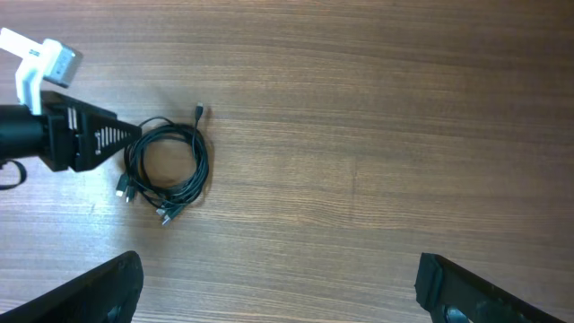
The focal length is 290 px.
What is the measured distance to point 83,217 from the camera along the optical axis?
1.378ft

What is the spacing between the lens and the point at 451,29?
0.470 metres

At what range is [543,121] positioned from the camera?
426 mm

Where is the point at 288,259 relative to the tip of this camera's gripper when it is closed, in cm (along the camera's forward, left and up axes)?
(29.9, -0.6, -9.9)

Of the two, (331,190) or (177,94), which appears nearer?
(331,190)

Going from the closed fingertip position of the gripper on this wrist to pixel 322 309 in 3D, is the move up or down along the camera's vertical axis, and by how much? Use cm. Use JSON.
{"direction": "down", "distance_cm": 15.8}

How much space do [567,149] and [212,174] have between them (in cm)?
51.4

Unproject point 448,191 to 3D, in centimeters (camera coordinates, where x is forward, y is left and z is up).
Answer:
(40.7, -23.2, -4.3)

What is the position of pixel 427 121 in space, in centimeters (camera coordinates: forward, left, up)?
(43.3, -21.4, 5.9)

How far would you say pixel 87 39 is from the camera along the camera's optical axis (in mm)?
495

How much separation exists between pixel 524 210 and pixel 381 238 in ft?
0.660

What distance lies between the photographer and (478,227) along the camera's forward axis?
39.4 cm

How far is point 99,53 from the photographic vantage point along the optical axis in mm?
488

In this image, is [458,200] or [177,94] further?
[177,94]

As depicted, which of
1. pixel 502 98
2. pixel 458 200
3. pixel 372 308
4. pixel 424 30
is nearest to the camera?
pixel 372 308

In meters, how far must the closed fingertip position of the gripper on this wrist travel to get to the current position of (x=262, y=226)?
0.318

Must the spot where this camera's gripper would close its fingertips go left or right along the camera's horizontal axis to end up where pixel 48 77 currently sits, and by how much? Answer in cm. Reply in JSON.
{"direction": "left", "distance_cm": 23.8}

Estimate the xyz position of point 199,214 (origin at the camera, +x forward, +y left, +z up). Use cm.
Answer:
(41.4, 12.0, -7.7)

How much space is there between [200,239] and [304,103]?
25.0cm

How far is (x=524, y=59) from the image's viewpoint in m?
0.452

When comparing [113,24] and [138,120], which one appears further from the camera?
[113,24]

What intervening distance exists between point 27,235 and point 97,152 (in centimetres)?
22.0

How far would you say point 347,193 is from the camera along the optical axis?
0.412 meters

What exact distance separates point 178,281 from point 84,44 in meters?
0.426

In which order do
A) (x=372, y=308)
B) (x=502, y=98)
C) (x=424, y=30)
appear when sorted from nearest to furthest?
1. (x=372, y=308)
2. (x=502, y=98)
3. (x=424, y=30)

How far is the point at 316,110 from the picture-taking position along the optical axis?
0.445 metres

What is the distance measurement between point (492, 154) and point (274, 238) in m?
0.335
